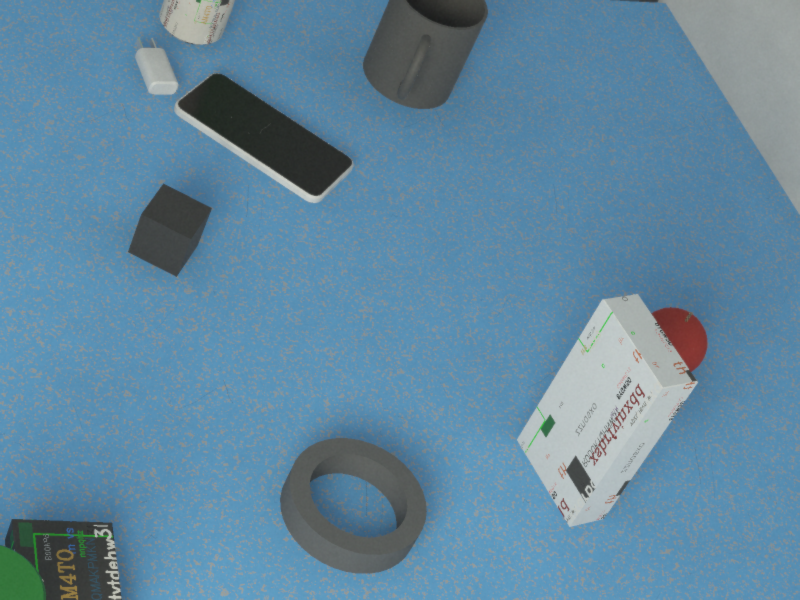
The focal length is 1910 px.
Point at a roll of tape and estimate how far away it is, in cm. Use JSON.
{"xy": [335, 539], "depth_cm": 136.8}
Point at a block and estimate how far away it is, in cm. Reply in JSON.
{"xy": [169, 230], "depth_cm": 150.0}
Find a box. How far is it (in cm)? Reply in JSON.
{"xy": [605, 409], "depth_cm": 143.2}
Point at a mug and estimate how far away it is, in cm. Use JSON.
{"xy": [422, 49], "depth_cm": 170.9}
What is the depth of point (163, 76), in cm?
166.7
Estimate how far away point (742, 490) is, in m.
1.584
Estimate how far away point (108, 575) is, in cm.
127.8
